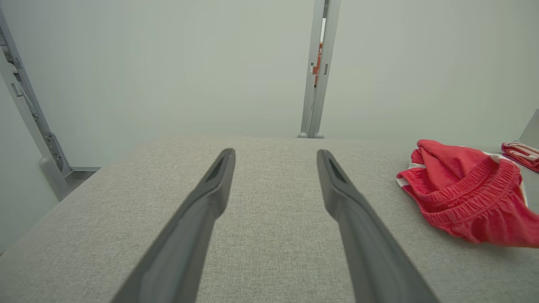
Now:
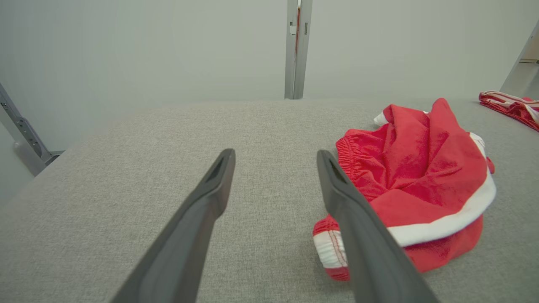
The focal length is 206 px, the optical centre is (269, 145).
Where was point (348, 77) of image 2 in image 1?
[365, 115]
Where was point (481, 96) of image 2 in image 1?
[503, 146]
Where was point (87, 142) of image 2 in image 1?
[113, 171]
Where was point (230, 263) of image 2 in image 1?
out of view
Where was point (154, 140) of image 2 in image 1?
[177, 176]
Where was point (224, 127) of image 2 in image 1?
[245, 167]
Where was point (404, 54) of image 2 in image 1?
[423, 96]
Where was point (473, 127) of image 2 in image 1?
hidden
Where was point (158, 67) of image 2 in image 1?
[183, 96]
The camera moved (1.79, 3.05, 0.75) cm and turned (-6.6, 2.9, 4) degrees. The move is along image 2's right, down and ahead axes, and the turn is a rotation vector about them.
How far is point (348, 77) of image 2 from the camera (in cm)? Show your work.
Match in image 1: (365, 115)
Lens distortion: small
With the camera's turn undone = (365, 115) rotated by (6.6, -2.9, -4) degrees = (352, 85)
Parallax in y = 85 - 77 = 8 px, too small to triangulate
Estimated depth ≈ 77.6 cm
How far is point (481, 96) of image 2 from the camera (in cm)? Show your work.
Match in image 1: (503, 146)
Lens distortion: too large to triangulate
Estimated depth ≈ 47.2 cm
